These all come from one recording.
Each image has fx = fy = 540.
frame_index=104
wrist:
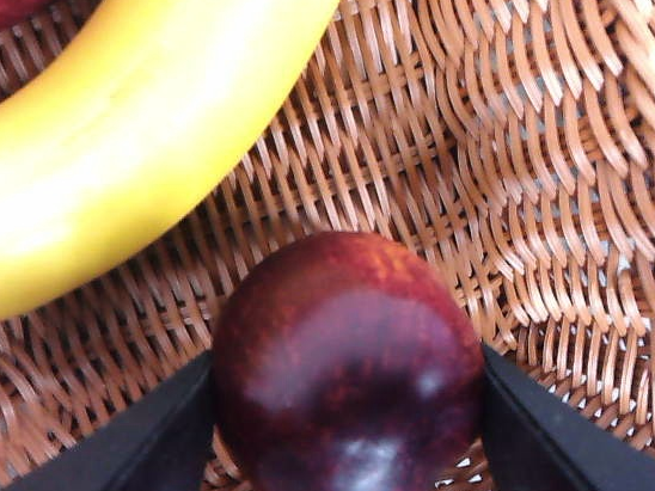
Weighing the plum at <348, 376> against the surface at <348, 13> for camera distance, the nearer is the plum at <348, 376>.
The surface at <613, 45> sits 109 mm from the camera.
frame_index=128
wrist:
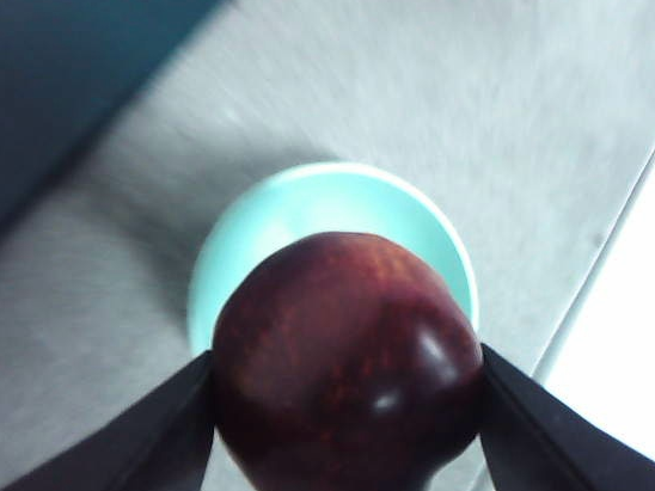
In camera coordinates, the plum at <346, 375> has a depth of 95 mm.
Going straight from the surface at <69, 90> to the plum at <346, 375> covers 233 mm.
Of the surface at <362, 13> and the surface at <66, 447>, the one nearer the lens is the surface at <66, 447>.
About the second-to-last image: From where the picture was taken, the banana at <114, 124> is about 107 mm away.
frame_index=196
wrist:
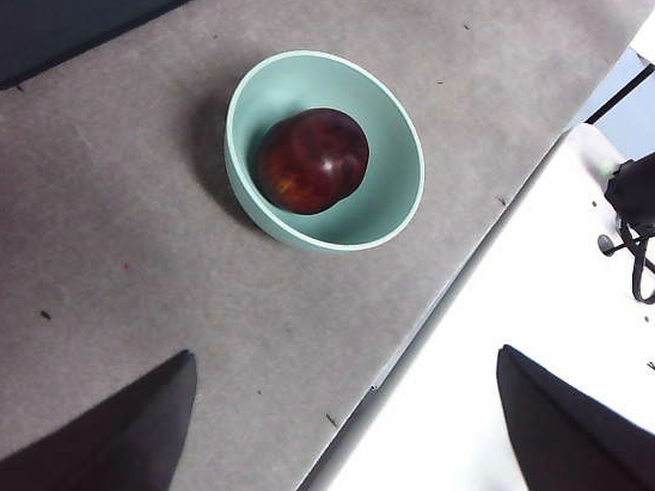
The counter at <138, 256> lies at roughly 293 mm from the camera.
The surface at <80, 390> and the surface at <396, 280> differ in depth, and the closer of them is the surface at <80, 390>.
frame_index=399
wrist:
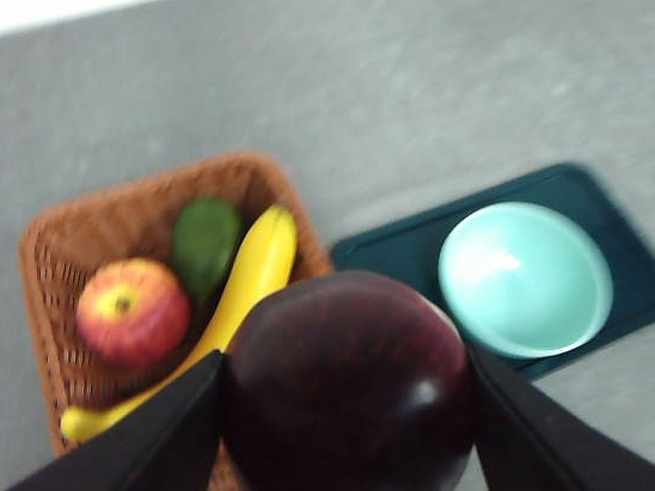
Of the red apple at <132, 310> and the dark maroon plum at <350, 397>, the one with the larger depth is the red apple.
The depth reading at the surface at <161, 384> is 361 mm.
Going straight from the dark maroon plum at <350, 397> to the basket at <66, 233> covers 367 mm.
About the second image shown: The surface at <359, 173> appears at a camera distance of 236 mm.
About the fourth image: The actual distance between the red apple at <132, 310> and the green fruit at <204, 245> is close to 66 mm.
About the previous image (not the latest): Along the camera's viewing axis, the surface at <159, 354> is 284 mm out.
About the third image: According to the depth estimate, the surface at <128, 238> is 294 mm from the camera.
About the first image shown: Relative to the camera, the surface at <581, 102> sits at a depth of 120 mm.
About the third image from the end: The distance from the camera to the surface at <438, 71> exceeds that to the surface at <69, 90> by 48 mm.
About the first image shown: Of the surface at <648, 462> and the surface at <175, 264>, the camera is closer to the surface at <648, 462>.
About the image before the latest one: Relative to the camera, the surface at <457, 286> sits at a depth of 381 mm.
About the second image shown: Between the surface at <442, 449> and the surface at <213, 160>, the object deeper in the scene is the surface at <213, 160>.
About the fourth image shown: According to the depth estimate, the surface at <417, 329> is 105 mm from the camera.
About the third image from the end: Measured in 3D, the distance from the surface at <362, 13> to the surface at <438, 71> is 54 mm.
